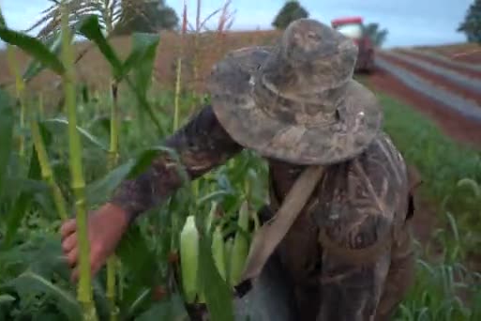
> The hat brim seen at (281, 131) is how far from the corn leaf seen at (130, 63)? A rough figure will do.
0.3 m.
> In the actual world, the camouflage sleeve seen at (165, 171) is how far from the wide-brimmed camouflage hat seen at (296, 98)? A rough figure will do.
0.4 m.
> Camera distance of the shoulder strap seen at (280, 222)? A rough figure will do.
3.0 m.
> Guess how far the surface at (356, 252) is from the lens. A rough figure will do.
2.9 m.
